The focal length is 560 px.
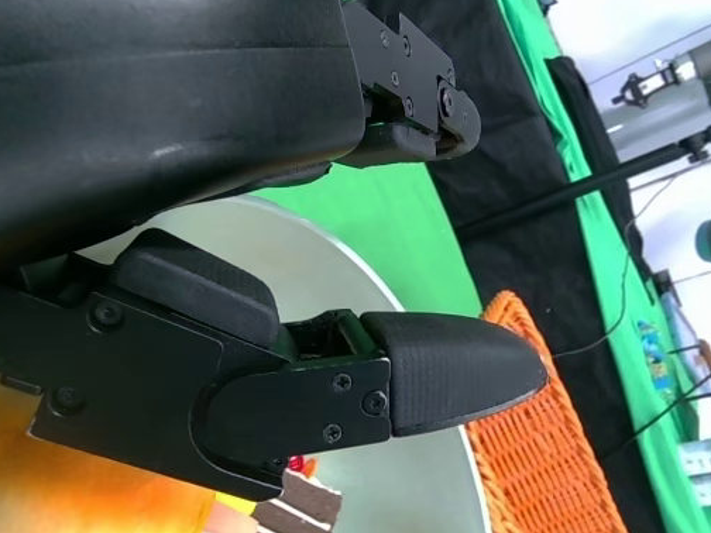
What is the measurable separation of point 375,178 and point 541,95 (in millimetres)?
473

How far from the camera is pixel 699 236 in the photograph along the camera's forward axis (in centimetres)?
132.6

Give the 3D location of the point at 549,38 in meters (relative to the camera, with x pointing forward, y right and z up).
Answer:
(1.204, 0.427, 0.501)

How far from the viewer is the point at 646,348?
89.7 cm

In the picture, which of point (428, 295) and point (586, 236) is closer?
point (428, 295)

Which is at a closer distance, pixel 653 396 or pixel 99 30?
pixel 99 30

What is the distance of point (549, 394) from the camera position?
40.4 centimetres

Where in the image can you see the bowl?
(397, 468)

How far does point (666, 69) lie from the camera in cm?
119.5

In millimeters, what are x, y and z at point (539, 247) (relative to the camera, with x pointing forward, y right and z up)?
(861, 292, 30)

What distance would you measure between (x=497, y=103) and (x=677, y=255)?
1.186 meters

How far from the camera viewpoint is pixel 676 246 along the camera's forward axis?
166.7 cm

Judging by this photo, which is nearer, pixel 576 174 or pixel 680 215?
pixel 576 174

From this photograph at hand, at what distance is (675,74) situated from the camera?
1.188m

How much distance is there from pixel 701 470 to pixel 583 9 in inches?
50.52

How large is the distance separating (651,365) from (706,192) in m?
0.984

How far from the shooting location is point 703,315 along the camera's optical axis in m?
1.716

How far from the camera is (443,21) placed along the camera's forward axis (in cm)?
82.7
